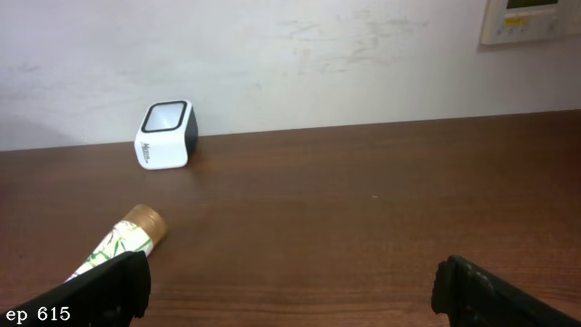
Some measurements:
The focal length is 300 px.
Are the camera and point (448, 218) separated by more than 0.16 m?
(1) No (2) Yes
2

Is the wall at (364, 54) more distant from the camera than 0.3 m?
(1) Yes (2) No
1

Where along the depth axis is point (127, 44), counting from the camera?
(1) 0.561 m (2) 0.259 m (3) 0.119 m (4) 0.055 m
1

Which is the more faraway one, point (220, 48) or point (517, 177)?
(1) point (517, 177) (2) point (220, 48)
2

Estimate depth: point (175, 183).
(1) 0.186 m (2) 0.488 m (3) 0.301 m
2

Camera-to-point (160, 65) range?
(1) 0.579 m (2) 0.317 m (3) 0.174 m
1

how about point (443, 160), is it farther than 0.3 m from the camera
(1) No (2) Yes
2

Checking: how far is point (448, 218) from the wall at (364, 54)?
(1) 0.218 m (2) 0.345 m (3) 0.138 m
2

